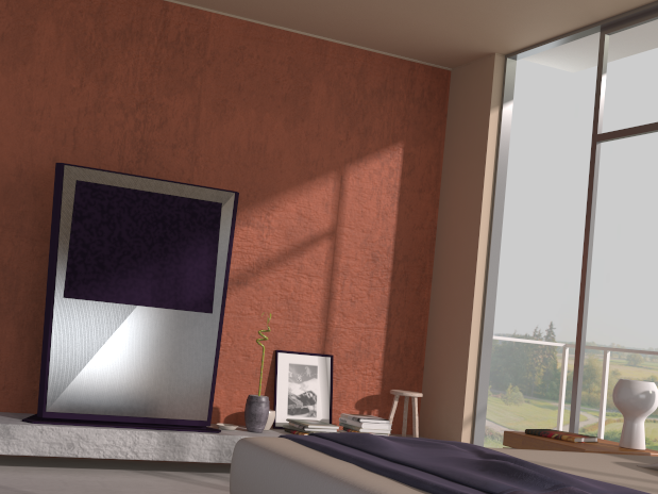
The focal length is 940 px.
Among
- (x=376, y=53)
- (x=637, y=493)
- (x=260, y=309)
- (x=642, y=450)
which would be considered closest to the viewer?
(x=637, y=493)

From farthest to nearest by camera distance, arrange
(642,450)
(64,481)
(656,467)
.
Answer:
(64,481), (642,450), (656,467)

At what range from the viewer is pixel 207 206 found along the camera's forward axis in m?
6.17

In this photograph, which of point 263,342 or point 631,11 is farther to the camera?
point 263,342

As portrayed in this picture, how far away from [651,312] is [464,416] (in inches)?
679

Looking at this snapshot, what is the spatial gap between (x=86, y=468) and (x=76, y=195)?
1685 millimetres

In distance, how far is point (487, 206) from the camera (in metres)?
6.93

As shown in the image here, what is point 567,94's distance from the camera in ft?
77.7

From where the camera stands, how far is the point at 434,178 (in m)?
7.42

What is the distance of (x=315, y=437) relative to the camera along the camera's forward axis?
3.67 metres

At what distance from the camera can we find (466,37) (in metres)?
6.74

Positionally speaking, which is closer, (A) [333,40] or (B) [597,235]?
(A) [333,40]

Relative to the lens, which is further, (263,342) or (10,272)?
(263,342)

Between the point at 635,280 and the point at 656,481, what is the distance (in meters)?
20.3

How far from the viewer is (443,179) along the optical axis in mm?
7419

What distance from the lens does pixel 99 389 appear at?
5727 millimetres

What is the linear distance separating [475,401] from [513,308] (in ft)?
55.6

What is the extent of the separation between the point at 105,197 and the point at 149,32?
1306 millimetres

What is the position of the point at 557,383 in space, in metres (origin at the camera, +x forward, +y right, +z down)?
(22.97, 5.52, 3.30)

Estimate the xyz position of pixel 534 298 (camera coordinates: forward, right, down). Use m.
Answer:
(23.32, 5.03, 1.27)

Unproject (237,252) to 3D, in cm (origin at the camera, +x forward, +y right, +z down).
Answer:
(667, -65, 4)

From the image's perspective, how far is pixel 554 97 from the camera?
23748 mm

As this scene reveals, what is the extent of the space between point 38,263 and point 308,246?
1939 millimetres
